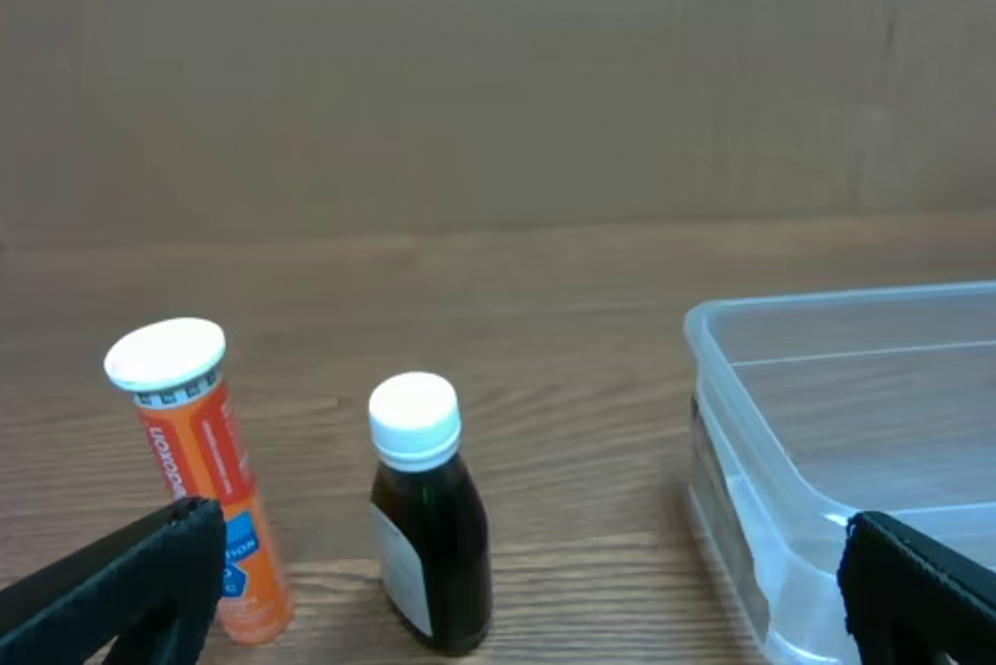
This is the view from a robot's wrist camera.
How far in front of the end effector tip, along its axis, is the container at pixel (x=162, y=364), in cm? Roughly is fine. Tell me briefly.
About 10 cm along the axis.
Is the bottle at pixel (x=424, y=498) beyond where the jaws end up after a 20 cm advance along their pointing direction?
No
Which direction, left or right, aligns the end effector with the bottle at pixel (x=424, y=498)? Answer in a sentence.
That's left.
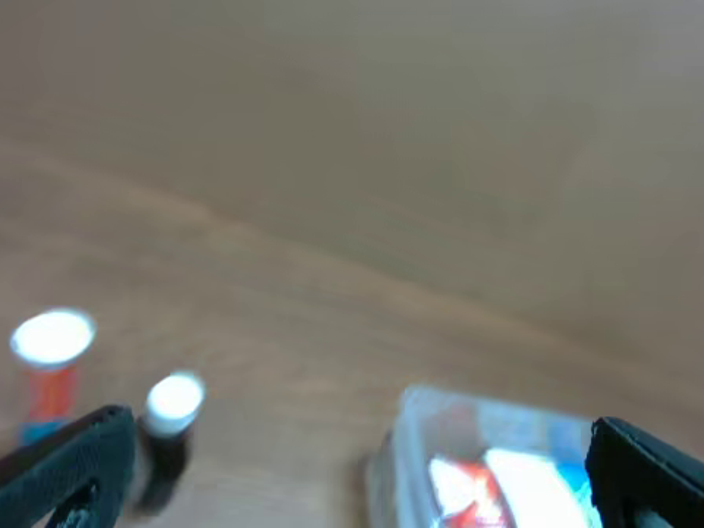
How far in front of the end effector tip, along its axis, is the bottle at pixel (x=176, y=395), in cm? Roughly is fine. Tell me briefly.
About 16 cm along the axis.
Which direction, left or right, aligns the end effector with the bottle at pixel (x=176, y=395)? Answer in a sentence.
That's left.
